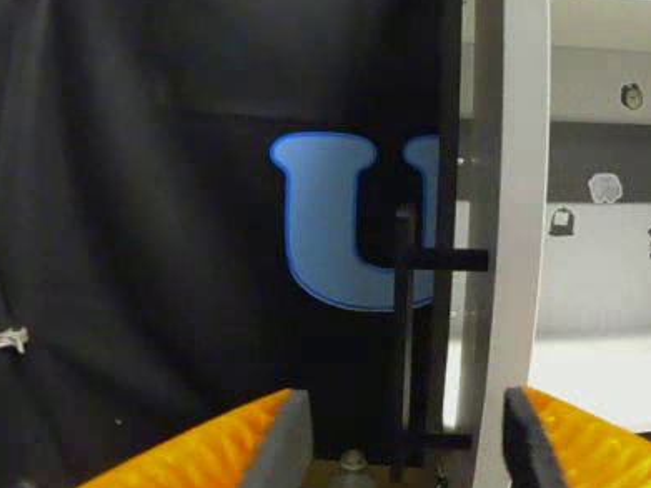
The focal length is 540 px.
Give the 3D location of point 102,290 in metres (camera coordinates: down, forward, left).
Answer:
(0.108, 0.896, 0.398)

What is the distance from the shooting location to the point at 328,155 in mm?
799

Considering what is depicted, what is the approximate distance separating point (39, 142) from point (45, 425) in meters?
0.607

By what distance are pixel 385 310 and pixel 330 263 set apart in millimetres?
123

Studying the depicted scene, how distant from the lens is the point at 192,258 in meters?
0.865

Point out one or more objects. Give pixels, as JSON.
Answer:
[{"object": "dark bar handle", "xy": [403, 307]}]

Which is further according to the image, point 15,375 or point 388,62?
point 15,375

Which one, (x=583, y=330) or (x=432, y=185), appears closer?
(x=583, y=330)

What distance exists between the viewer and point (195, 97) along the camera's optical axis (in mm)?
802

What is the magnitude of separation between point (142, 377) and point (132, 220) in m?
0.332

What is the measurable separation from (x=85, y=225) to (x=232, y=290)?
0.288 meters

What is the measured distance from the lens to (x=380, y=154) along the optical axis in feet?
2.588

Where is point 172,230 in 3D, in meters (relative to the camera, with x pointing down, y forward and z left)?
(-0.017, 0.857, 0.253)

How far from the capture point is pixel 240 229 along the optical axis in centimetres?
84.3

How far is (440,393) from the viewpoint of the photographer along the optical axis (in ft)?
1.430

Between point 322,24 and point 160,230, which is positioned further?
point 160,230

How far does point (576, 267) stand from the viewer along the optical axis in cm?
68.6

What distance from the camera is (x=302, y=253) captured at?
84.0cm
